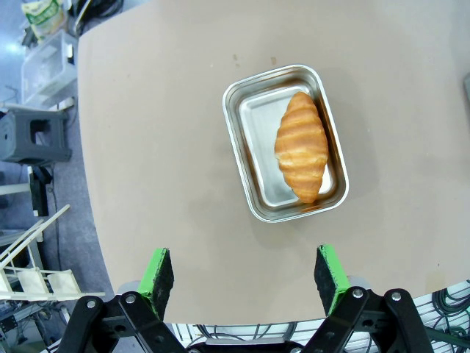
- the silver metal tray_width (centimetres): 12.9
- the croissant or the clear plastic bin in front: croissant
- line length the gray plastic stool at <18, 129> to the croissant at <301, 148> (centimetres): 154.4
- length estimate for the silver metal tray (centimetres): 19.0
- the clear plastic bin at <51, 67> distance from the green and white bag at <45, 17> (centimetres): 42.2
